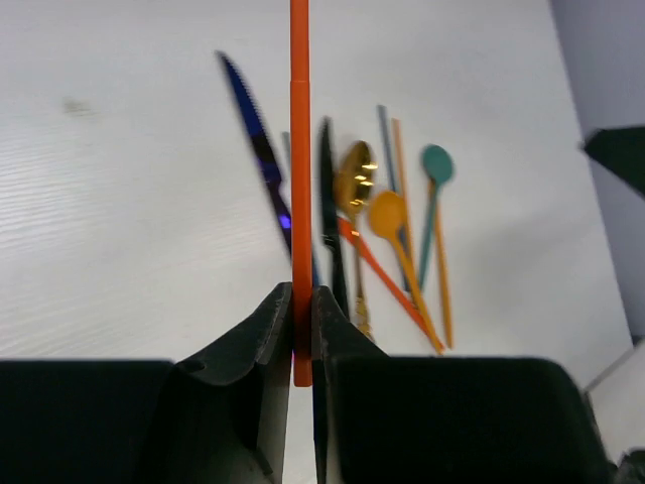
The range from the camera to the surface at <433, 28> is 435 millimeters.
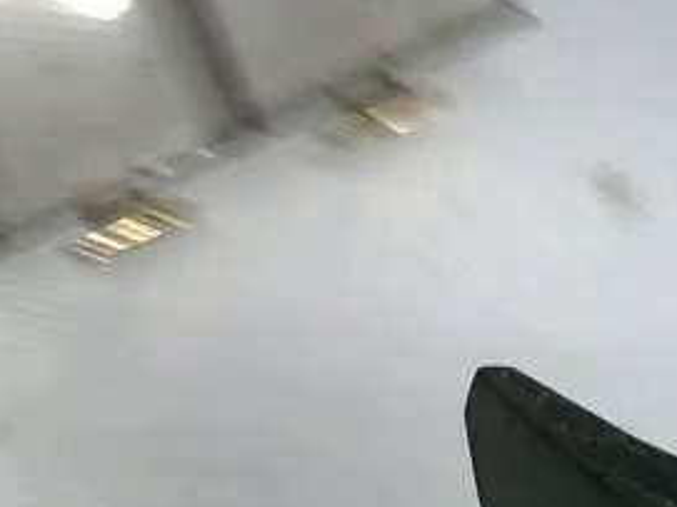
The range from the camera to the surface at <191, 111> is 312 millimeters.
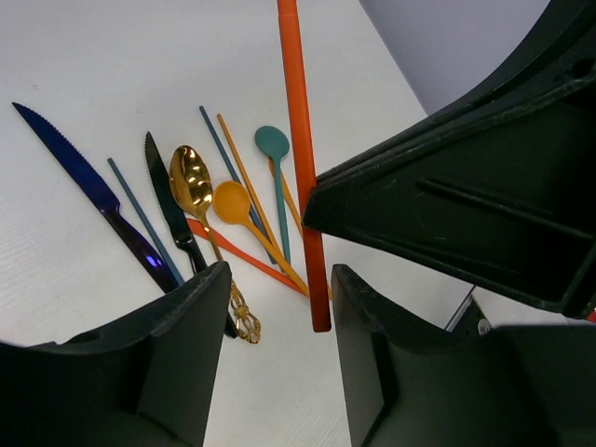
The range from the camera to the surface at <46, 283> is 286 millimeters.
